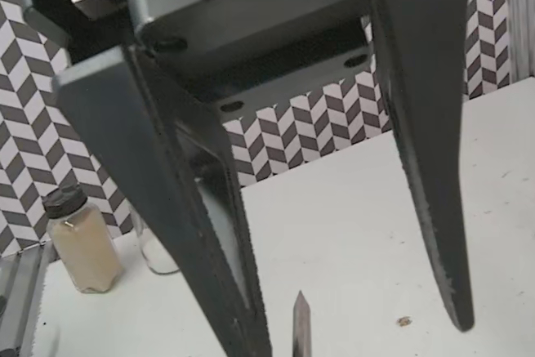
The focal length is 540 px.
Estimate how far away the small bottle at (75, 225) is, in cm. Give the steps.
True span: about 11.7 cm
Edges: (58, 187), (105, 292)
Apparent span = sqrt((105 - 58)^2 + (292 - 187)^2) = 115 px
Depth = focal length * true span / apparent span = 540 * 11.7 / 115 = 54.9 cm
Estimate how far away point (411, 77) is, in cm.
11.0
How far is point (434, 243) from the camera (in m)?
0.125
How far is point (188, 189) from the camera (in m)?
0.120
